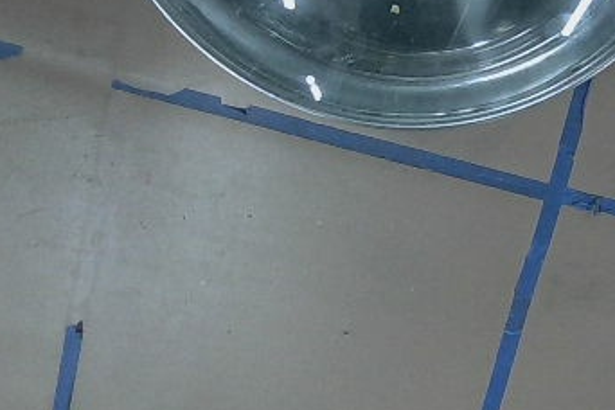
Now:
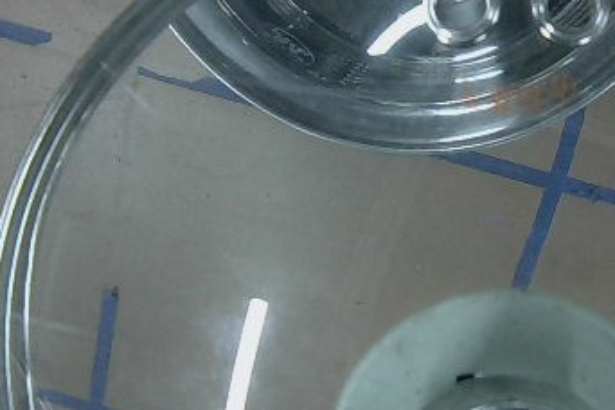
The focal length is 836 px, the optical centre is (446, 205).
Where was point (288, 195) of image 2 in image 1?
[270, 214]
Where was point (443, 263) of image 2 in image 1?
[437, 286]
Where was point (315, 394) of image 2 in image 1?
out of view
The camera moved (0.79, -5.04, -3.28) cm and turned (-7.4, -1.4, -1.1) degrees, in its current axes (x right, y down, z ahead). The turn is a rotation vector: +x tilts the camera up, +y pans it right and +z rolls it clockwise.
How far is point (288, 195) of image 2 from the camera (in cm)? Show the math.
In image 1: (270, 214)
Lens distortion: small
With the camera's turn undone = (270, 214) rotated by (7.4, 1.4, 1.1) degrees = (291, 103)
Shift in y = 103 - 195 = -92 px
Pixels from centre = 103 - 205 = -102 px
Depth = (focal length * move down - pixels from centre * move ahead) / shift = (836 * (-5.04) - (-102) * (-3.28)) / (-92) = (-4213.44 - 334.56) / (-92) = -4548 / (-92) = 49.4 cm
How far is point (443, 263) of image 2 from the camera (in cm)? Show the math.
In image 1: (437, 286)
Lens distortion: small
With the camera's turn undone = (437, 286) rotated by (7.4, 1.4, 1.1) degrees = (457, 178)
Shift in y = 178 - 263 = -85 px
Pixels from centre = 178 - 205 = -27 px
Depth = (focal length * move down - pixels from centre * move ahead) / shift = (836 * (-5.04) - (-27) * (-3.28)) / (-85) = (-4213.44 - 88.56) / (-85) = -4302 / (-85) = 50.6 cm
